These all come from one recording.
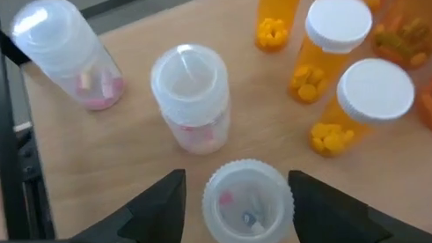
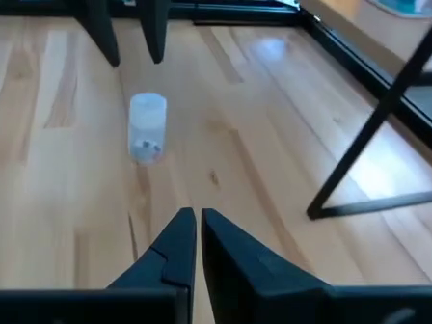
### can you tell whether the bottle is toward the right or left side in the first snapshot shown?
right

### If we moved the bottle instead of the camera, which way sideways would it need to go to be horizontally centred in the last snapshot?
right

